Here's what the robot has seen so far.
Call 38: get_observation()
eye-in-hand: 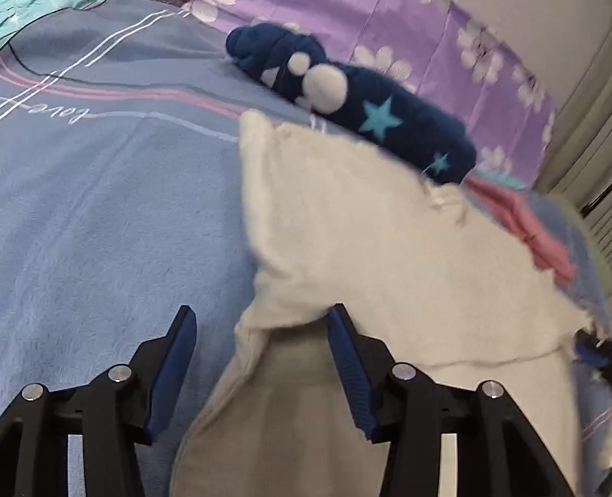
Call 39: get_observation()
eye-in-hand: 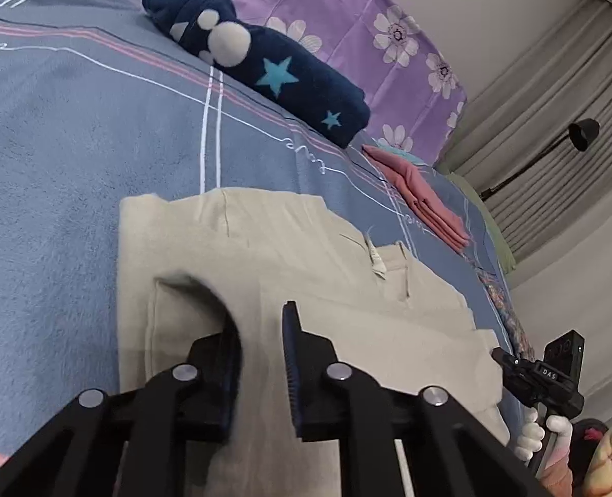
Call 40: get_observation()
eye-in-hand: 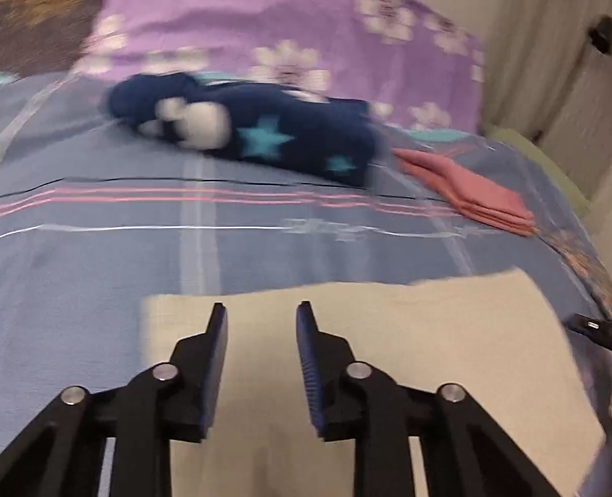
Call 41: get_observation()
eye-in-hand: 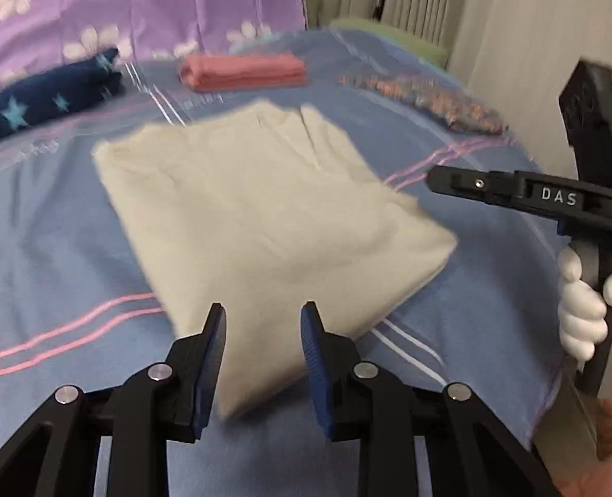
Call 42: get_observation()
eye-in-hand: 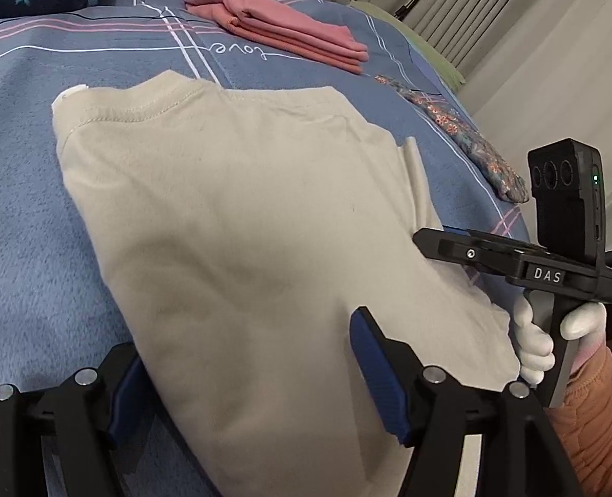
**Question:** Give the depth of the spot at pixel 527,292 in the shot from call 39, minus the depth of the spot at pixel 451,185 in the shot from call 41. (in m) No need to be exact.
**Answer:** 0.93 m.

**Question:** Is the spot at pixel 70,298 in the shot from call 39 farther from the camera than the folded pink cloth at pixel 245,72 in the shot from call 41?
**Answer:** Nope.

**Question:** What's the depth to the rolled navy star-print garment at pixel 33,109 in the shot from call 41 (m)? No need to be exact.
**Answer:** Approximately 0.30 m.

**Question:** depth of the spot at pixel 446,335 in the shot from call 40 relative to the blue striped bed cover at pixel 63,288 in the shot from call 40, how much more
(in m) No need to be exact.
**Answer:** Approximately 0.08 m.

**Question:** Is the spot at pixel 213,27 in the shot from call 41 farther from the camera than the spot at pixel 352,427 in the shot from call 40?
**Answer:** Yep.

